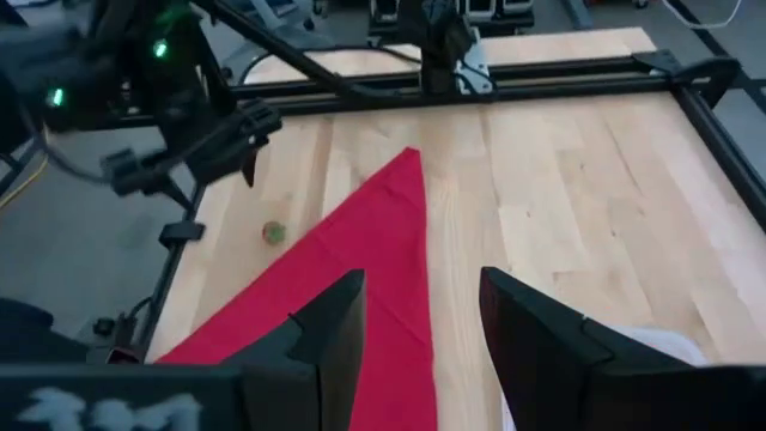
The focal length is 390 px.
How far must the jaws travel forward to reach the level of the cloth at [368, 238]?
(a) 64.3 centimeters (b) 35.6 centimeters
(b)
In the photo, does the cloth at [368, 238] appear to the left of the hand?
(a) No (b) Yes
(b)
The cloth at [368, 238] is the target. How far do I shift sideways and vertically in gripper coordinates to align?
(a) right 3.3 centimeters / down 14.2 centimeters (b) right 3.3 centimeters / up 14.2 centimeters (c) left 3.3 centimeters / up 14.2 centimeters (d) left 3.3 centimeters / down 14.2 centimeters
(d)
